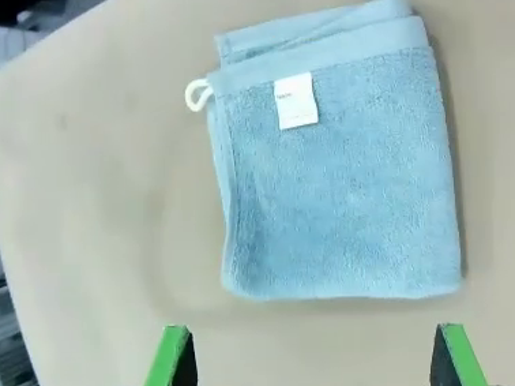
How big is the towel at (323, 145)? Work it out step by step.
Actual span ~ 19.4 cm
Edge pixels: (299, 16), (353, 296)
Apparent span = sqrt((353 - 299)**2 + (296 - 16)**2) = 285 px
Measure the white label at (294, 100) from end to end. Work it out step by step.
Actual span ~ 3.5 cm
Edge pixels: (291, 76), (299, 126)
Apparent span = sqrt((299 - 291)**2 + (126 - 76)**2) = 51 px
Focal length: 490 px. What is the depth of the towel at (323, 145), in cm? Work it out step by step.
Distance from the camera = focal length * actual span / apparent span = 490 * 19.4 / 285 = 33.4 cm
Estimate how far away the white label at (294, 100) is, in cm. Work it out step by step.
Distance from the camera = focal length * actual span / apparent span = 490 * 3.5 / 51 = 33.6 cm
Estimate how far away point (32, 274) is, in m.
0.606
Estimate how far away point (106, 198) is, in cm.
47.4
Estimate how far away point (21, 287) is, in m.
0.633
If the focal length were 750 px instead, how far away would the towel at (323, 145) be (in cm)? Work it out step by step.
Distance from the camera = focal length * actual span / apparent span = 750 * 19.4 / 285 = 51.1 cm
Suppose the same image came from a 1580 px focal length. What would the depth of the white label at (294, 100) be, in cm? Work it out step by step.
Distance from the camera = focal length * actual span / apparent span = 1580 * 3.5 / 51 = 108.4 cm
